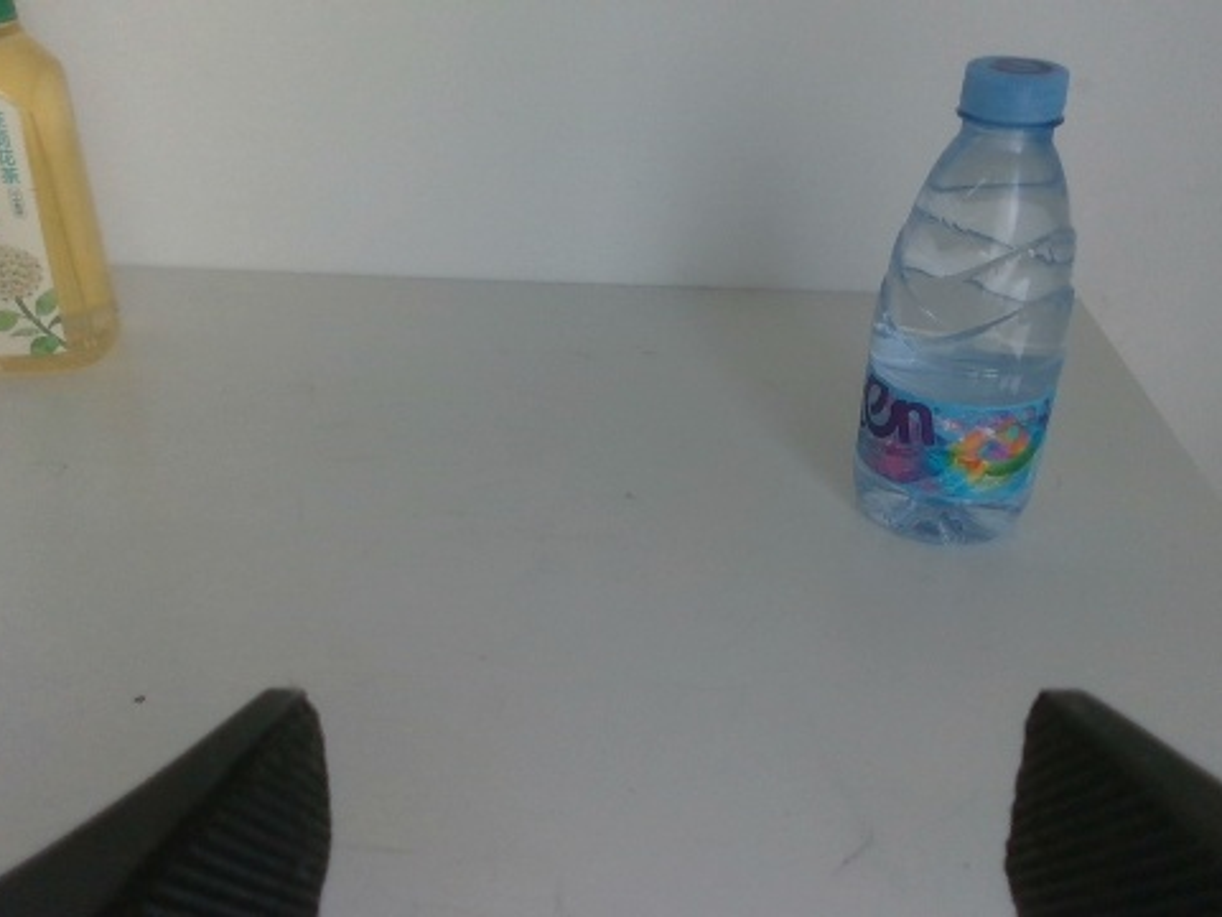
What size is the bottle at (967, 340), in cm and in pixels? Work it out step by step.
Physical size ≈ 16.7 cm
Edges: (933, 540), (1017, 60)
Size in the image = sqrt((1017 - 933)^2 + (540 - 60)^2) = 487 px
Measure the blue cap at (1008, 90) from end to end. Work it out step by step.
Physical size ≈ 3.0 cm
Edges: (964, 84), (1065, 99)
Size in the image = sqrt((1065 - 964)^2 + (99 - 84)^2) = 102 px
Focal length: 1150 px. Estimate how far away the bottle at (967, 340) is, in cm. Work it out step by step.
Depth = focal length * physical size / size in the image = 1150 * 16.7 / 487 = 39.4 cm
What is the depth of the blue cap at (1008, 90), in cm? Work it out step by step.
Depth = focal length * physical size / size in the image = 1150 * 3.0 / 102 = 33.8 cm
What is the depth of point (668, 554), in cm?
42.7
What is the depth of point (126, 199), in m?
0.629
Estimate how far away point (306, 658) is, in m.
0.375
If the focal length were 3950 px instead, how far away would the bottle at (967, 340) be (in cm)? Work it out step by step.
Depth = focal length * physical size / size in the image = 3950 * 16.7 / 487 = 135.5 cm
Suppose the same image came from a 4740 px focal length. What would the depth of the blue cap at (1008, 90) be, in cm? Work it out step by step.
Depth = focal length * physical size / size in the image = 4740 * 3.0 / 102 = 139.4 cm
